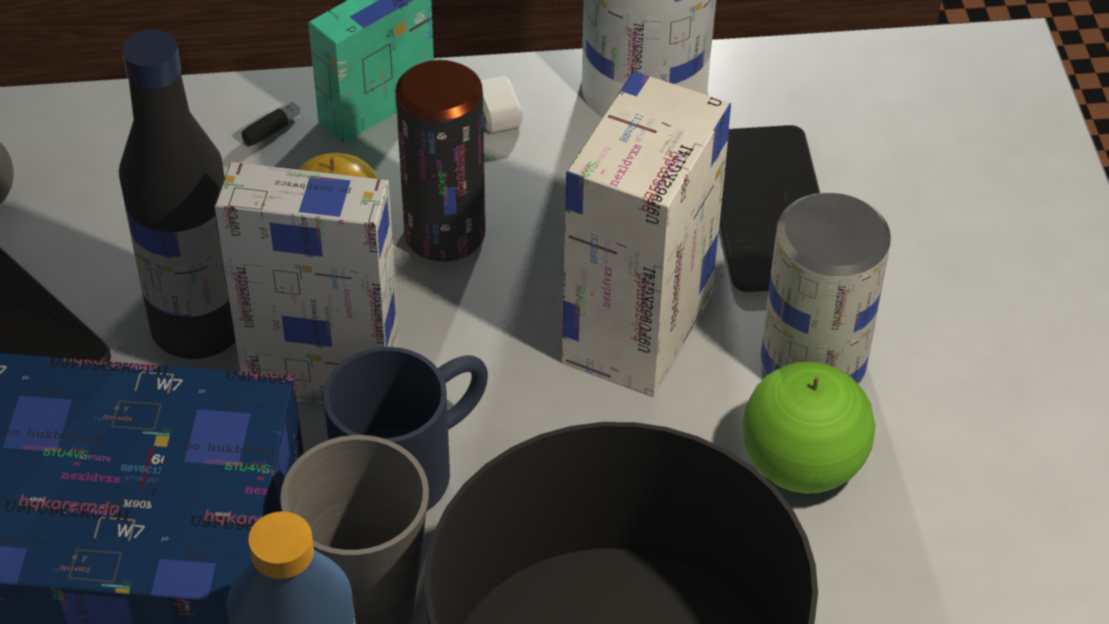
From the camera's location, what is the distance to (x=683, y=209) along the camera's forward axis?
122.5 cm

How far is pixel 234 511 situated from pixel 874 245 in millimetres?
393

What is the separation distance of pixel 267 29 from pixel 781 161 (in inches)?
21.75

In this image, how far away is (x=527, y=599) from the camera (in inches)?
47.88

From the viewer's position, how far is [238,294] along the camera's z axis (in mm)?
1247

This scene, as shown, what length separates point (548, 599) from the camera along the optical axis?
121.6 cm

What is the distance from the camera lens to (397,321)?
1296 millimetres

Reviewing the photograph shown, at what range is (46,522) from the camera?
44.78 inches

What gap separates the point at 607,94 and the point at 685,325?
206mm

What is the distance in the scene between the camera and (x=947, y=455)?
4.236 ft

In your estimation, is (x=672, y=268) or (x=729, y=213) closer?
(x=672, y=268)

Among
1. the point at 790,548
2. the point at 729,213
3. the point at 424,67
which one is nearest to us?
the point at 790,548

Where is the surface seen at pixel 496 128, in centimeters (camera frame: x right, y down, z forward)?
(-3.9, -12.4, 146.0)

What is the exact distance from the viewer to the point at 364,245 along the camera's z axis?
1.198 m

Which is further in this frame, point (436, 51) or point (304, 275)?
point (436, 51)

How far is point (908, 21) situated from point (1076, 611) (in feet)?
2.568

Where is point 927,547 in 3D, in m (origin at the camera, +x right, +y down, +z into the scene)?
(0.216, 0.136, 1.247)
